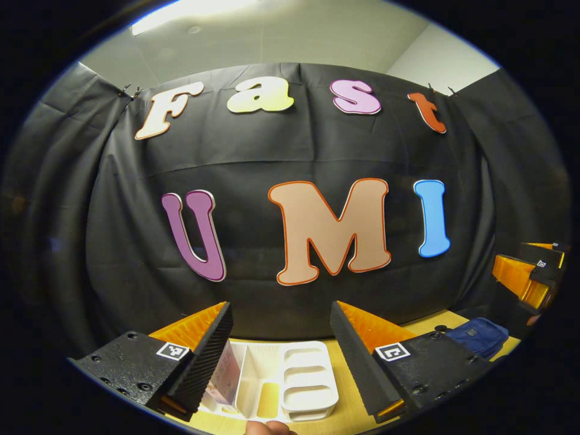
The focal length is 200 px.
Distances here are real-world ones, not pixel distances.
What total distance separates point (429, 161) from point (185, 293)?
3.146 ft

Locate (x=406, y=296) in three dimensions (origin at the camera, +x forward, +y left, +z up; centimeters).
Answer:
(53.2, -40.7, -31.0)

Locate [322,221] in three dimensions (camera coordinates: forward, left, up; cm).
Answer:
(50.2, -8.5, -1.2)

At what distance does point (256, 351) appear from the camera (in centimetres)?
33.9

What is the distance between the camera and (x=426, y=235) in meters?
0.514

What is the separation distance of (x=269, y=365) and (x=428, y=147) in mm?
870

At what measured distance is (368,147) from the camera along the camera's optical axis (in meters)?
0.497

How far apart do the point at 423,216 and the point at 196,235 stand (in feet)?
2.319

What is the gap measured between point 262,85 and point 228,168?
0.375 m

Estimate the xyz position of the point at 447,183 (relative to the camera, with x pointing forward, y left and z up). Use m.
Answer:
(0.498, -0.552, 0.137)

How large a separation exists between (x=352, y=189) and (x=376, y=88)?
19.08 inches

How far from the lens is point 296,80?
51.6cm

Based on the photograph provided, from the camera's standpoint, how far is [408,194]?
20.12 inches

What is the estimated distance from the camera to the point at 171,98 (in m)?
0.523

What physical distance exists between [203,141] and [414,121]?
719mm

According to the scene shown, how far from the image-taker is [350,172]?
19.58 inches

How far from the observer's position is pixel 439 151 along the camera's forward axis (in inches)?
19.60

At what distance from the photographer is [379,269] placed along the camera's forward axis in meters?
0.523
